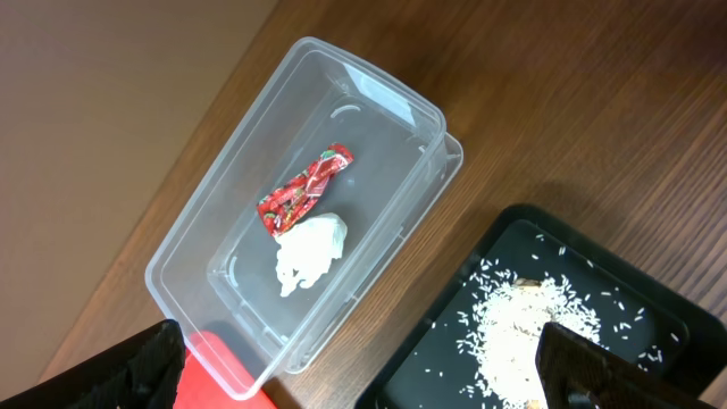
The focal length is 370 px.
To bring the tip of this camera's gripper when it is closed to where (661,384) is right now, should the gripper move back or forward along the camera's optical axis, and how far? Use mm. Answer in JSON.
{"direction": "back", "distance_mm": 32}

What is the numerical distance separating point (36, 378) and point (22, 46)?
52.9 cm

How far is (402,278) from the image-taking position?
0.394 m

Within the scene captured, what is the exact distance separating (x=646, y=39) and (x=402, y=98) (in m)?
0.242

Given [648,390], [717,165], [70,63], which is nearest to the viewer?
[648,390]

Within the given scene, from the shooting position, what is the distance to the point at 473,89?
1.309 feet

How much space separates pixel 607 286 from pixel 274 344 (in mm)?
352

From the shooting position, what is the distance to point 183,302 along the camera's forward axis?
39.4cm

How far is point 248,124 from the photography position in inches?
14.93

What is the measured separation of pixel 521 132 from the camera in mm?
373

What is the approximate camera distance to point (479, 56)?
0.402 meters

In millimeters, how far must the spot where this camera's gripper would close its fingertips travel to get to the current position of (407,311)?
307

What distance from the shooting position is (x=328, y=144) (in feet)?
1.481

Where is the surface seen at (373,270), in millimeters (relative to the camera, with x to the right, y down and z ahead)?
(14, 75, 407)

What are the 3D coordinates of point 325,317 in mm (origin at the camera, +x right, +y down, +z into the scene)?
(-37, 121, 390)

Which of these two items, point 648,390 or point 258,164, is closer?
point 648,390

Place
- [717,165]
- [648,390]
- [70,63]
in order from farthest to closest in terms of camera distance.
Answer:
1. [70,63]
2. [717,165]
3. [648,390]

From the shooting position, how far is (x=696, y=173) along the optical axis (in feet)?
1.032

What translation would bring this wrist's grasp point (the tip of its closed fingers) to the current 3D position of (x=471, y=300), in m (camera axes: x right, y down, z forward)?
(0.112, 0.062, 0.272)

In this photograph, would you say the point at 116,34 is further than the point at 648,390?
Yes

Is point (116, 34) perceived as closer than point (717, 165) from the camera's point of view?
No

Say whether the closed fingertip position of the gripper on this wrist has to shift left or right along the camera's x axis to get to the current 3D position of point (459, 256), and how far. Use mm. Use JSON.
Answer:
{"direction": "right", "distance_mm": 102}

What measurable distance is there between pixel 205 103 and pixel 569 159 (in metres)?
0.468

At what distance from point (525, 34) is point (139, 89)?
0.448 m

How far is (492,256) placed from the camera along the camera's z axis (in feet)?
1.196

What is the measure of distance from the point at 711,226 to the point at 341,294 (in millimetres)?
333

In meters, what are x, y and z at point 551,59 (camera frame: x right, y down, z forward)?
(0.196, -0.147, 0.374)
